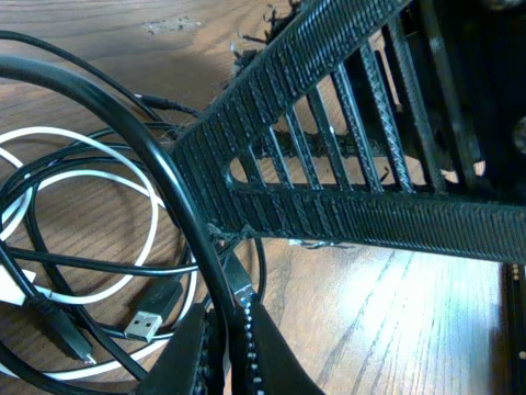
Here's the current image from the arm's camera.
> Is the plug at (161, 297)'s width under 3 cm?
Yes.
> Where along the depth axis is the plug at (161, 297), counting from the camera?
Looks like 6.8 in.
